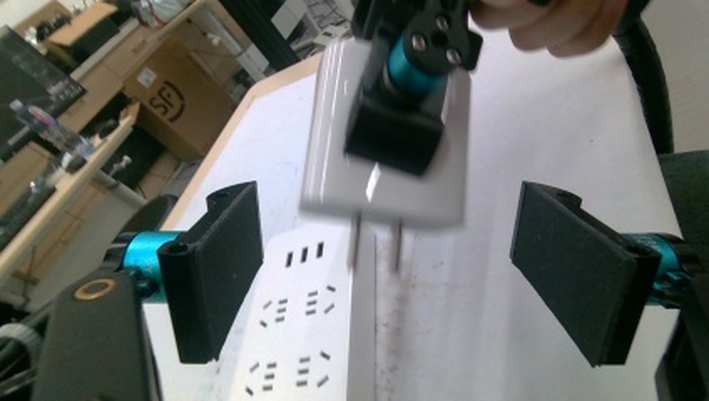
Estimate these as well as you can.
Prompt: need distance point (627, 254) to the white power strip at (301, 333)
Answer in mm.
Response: 191

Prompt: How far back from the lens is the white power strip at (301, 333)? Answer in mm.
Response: 224

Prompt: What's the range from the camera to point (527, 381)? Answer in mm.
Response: 172

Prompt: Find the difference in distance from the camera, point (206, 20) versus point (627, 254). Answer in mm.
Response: 1956

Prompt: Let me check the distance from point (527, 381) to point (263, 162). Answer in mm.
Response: 375

